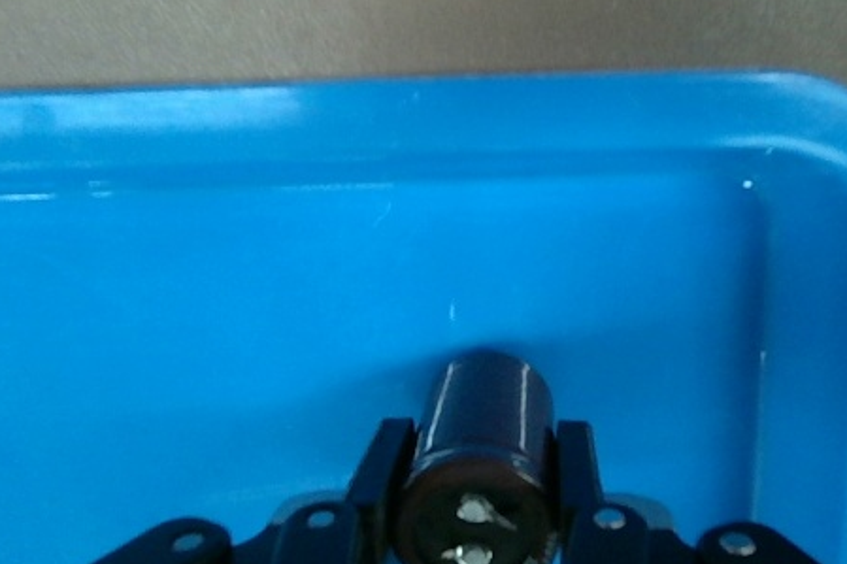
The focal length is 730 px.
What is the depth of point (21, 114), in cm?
13.1
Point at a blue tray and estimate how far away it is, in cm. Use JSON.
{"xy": [185, 289], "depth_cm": 16.6}
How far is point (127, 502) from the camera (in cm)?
17.7
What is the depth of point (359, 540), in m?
0.115
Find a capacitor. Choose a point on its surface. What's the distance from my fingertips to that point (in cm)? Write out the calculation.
Where the fingertips would meet: at (482, 490), depth ≈ 16.4 cm
Capacitor: at (474, 530), depth ≈ 12.3 cm
Ahead = object depth - fingertip depth = 12.3 - 16.4 = -4.1 cm
Right of the fingertips ≈ 0.1 cm
Down from the fingertips ≈ -0.9 cm
Straight-line distance = √(ahead² + right² + down²) = √((-4.1)² + 0.1² + (-0.9)²) = 4.2 cm
